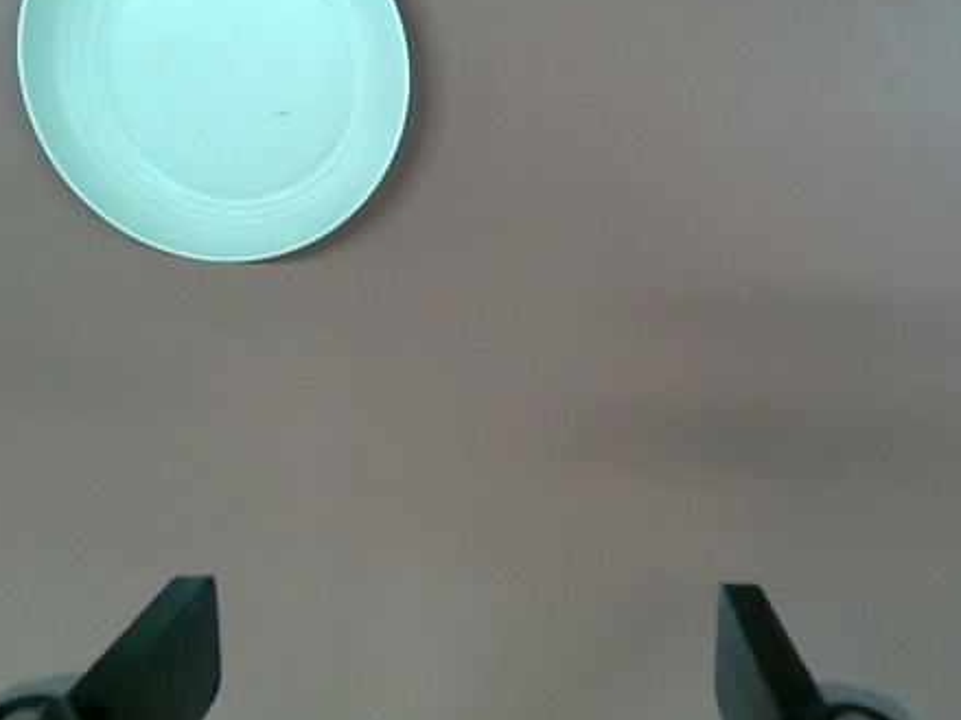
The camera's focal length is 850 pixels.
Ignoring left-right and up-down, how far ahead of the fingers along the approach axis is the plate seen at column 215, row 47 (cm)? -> 37.0
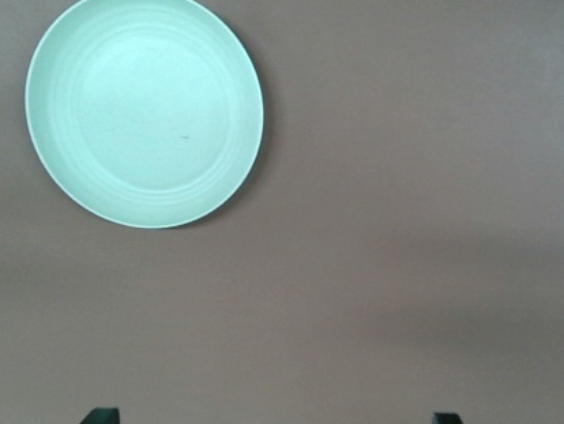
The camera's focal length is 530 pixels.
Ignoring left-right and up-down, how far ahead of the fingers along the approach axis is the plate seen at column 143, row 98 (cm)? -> 37.6
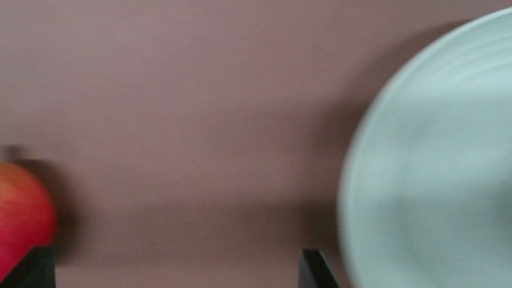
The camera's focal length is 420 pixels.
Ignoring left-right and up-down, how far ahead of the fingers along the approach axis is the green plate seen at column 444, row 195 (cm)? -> 8.0
